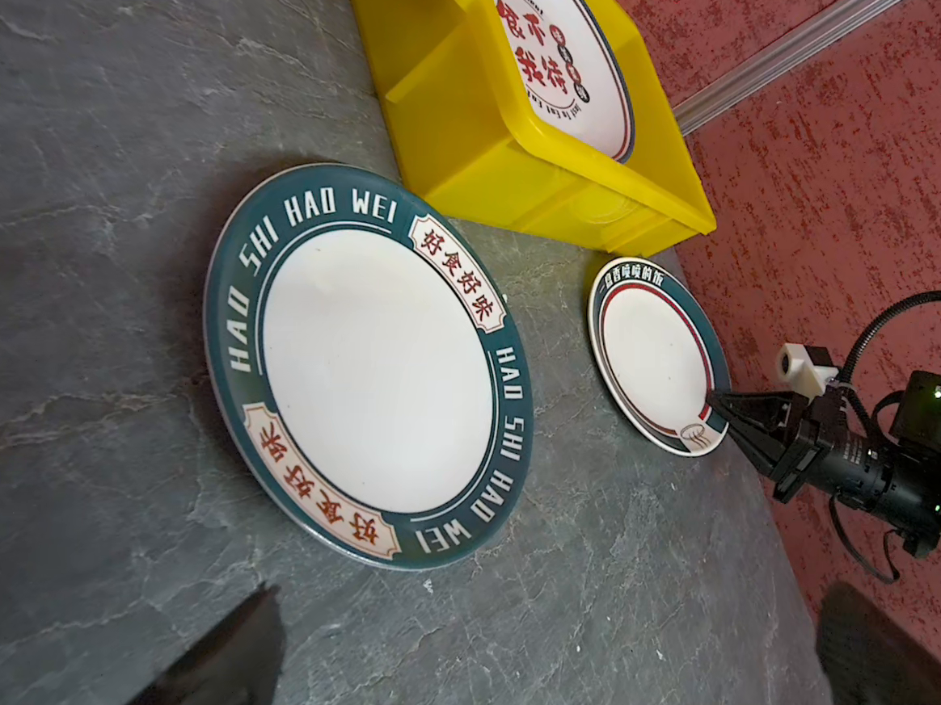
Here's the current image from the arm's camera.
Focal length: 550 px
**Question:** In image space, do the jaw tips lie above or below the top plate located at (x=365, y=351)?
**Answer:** The jaw tips appear below the top plate located at (x=365, y=351) in the photo.

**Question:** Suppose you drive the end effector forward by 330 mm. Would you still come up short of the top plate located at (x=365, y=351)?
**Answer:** no

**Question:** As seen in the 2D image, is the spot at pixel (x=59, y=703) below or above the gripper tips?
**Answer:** In the 2D image, the spot at pixel (x=59, y=703) is below the gripper tips.

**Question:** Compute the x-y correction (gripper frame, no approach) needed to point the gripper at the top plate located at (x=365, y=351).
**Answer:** Shift 0.087 m to the left and 0.046 m down.

